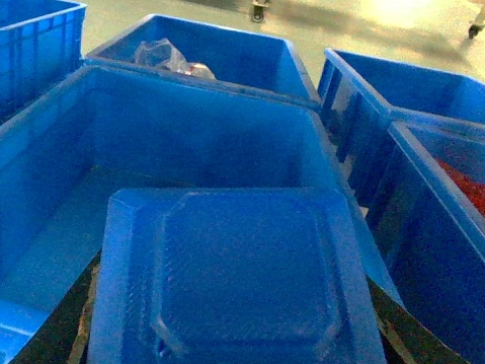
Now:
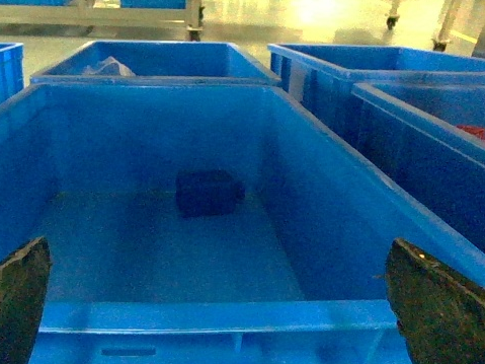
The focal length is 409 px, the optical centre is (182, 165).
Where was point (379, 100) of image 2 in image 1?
[408, 148]
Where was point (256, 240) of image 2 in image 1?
hidden
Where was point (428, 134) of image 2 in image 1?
[441, 199]
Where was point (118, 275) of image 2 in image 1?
hidden
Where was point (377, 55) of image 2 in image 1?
[434, 82]
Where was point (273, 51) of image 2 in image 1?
[329, 57]
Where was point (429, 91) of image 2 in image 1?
[468, 144]
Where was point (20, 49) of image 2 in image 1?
[83, 10]
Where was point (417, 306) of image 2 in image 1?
on the gripper
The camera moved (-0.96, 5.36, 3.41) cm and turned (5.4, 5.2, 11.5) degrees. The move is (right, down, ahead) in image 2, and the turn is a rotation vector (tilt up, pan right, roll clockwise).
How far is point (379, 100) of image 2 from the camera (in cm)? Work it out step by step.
Same point in image 1: (408, 148)
Lens distortion: small
With the camera's turn undone = (408, 148) rotated by (-5.4, -5.2, -11.5) degrees = (357, 147)
Parallax in y = 147 - 100 = 47 px
Pixels from centre = 147 - 165 = -18 px
Depth = (focal length × move down - pixels from centre × move ahead) / parallax = (409 × 5.36 - (-18) × 3.41) / 47 = (2192.24 - (-61.38)) / 47 = 2253.62 / 47 = 47.9 cm
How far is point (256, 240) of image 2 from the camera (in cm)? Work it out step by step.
Same point in image 1: hidden, so can't triangulate
Depth by eye ≈ 47.7 cm
